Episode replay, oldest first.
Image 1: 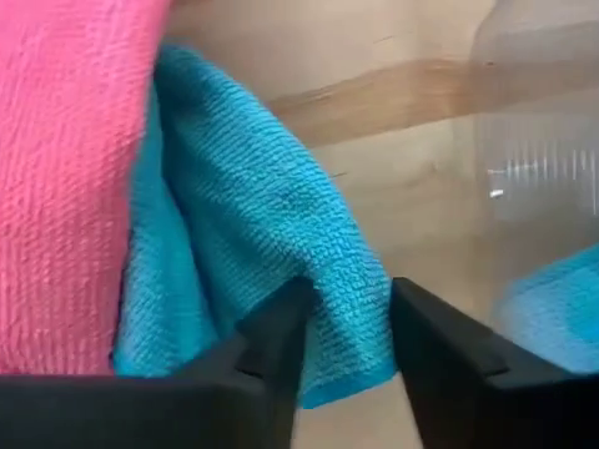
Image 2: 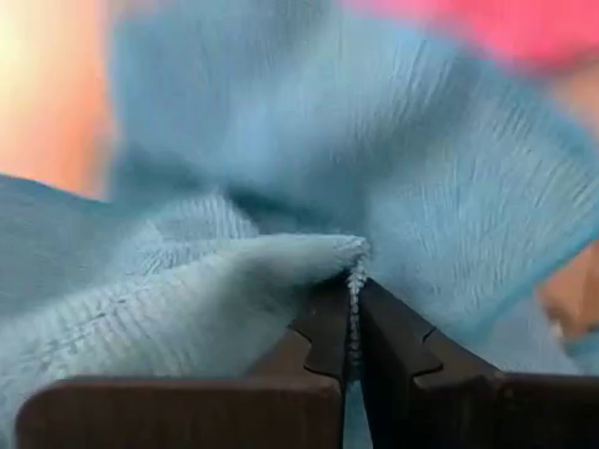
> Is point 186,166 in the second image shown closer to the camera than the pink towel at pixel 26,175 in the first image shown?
No.
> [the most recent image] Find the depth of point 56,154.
19.0 centimeters.
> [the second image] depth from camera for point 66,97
19.0 centimeters.
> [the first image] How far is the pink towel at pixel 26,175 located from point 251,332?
6.0 centimeters.
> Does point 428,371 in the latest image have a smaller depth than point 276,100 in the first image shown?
Yes.
